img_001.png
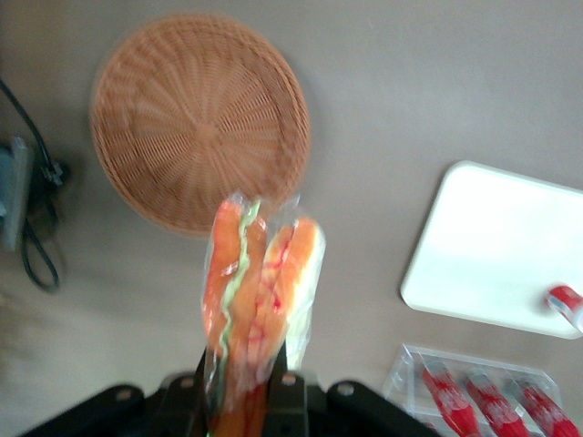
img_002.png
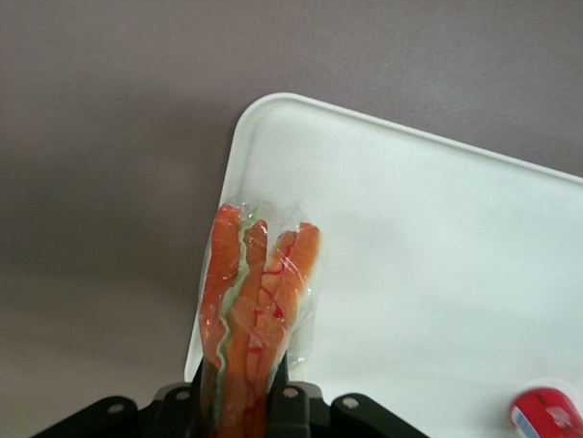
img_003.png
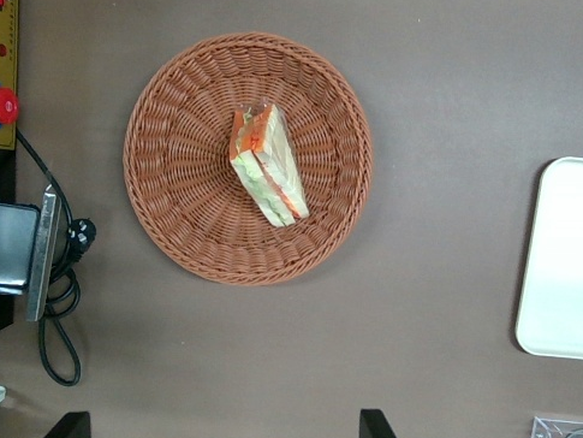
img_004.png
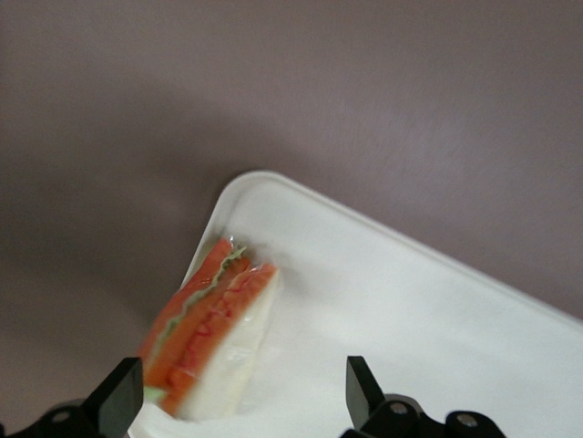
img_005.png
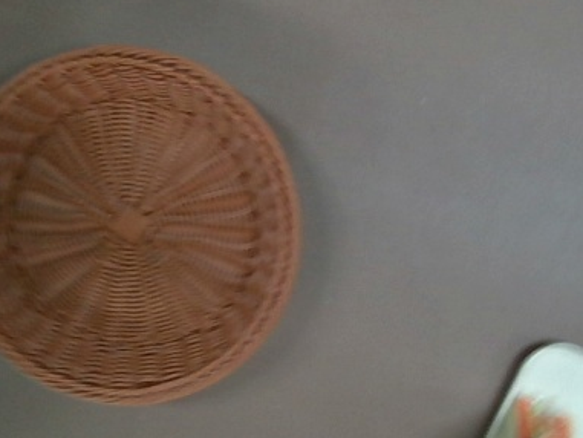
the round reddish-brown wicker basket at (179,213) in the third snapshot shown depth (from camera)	59.0 cm
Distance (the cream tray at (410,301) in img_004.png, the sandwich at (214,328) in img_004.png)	15.3 cm
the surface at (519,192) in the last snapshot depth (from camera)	52.4 cm
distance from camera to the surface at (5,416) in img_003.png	62.8 cm
